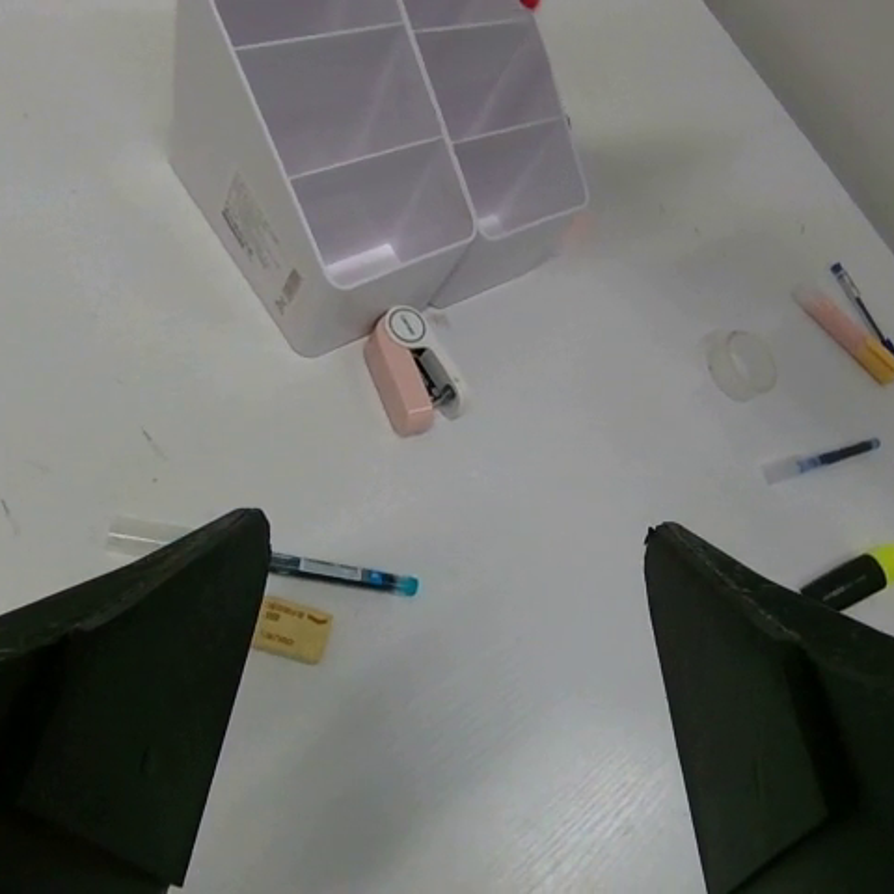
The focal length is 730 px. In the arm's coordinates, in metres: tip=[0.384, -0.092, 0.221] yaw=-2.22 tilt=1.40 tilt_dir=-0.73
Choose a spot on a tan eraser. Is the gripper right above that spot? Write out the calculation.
Tan eraser: at (293, 628)
Where the gripper would land: (260, 697)
Gap right in the image ≈ 0.008 m
Gap up in the image ≈ 0.029 m
Image right, in the arm's axes = (cos(yaw), sin(yaw)) = (cos(-2.22), sin(-2.22)) = (-0.605, -0.797)
Image up, in the arm's axes = (-sin(yaw), cos(yaw)) = (0.797, -0.605)
Move = gap right × image right + gap up × image up = 0.008 × (-0.605, -0.797) + 0.029 × (0.797, -0.605) = (0.018, -0.024) m
New position = tip + move = (0.384, -0.092) + (0.018, -0.024) = (0.402, -0.116) m
Distance to move = √(0.018² + (-0.024)²) = 0.030 m
Lined up (within 0.02 m)? 0.030 ≥ 0.02, so no
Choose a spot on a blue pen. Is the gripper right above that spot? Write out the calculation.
Blue pen: at (326, 574)
Where the gripper would land: (260, 697)
Gap right in the image ≈ 0.021 m
Gap up in the image ≈ 0.057 m
Image right, in the arm's axes = (cos(yaw), sin(yaw)) = (cos(-2.22), sin(-2.22)) = (-0.605, -0.797)
Image up, in the arm's axes = (-sin(yaw), cos(yaw)) = (0.797, -0.605)
Move = gap right × image right + gap up × image up = 0.021 × (-0.605, -0.797) + 0.057 × (0.797, -0.605) = (0.033, -0.051) m
New position = tip + move = (0.384, -0.092) + (0.033, -0.051) = (0.417, -0.143) m
Distance to move = √(0.033² + (-0.051)²) = 0.061 m
Lined up (within 0.02 m)? 0.061 ≥ 0.02, so no
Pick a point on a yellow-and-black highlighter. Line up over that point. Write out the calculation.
Yellow-and-black highlighter: at (853, 578)
Where the gripper would land: (260, 697)
Gap right in the image ≈ 0.382 m
Gap up in the image ≈ 0.110 m
Image right, in the arm's axes = (cos(yaw), sin(yaw)) = (cos(-2.22), sin(-2.22)) = (-0.605, -0.797)
Image up, in the arm's axes = (-sin(yaw), cos(yaw)) = (0.797, -0.605)
Move = gap right × image right + gap up × image up = 0.382 × (-0.605, -0.797) + 0.110 × (0.797, -0.605) = (-0.143, -0.371) m
New position = tip + move = (0.384, -0.092) + (-0.143, -0.371) = (0.241, -0.463) m
Distance to move = √((-0.143)² + (-0.371)²) = 0.398 m
Already lined up (within 0.02 m)? 0.398 ≥ 0.02, so no
